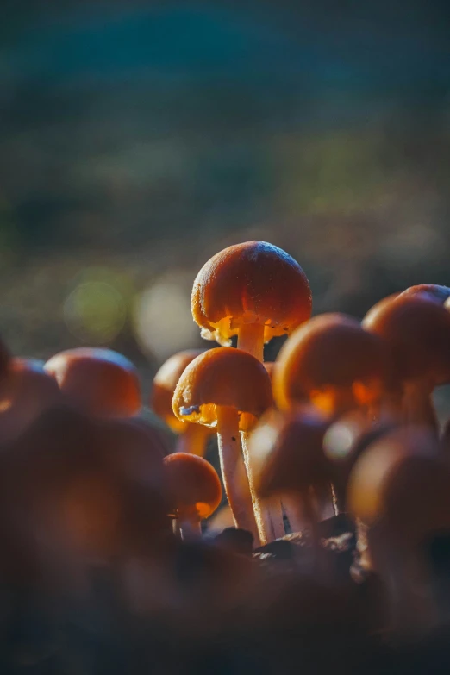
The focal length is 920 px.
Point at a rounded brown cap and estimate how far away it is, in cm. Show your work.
Position in the image: (86, 483)
Edge pixels: (7, 450), (167, 521)
Size in pixels = √((167 − 7)² + (521 − 450)²) = 175 px
Physical size ≈ 2.6 cm
Depth = focal length × physical size ÷ size in pixels = 920 × 2.6 ÷ 175 = 13.7 cm
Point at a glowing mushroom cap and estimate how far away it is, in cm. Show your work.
Position in the image: (250, 292)
Edge pixels: (191, 300), (309, 284)
Size in pixels = √((309 − 191)² + (300 − 284)²) = 119 px
Physical size ≈ 2.5 cm
Depth = focal length × physical size ÷ size in pixels = 920 × 2.5 ÷ 119 = 19.3 cm
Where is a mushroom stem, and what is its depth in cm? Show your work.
Position in the image: (234, 469)
Edge pixels: (223, 405), (256, 541)
Size in pixels = √((256 − 223)² + (541 − 405)²) = 140 px
Physical size ≈ 3.0 cm
Depth = focal length × physical size ÷ size in pixels = 920 × 3.0 ÷ 140 = 19.7 cm
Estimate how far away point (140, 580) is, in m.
0.141
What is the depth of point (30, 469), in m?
0.135
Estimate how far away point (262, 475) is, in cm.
14.8
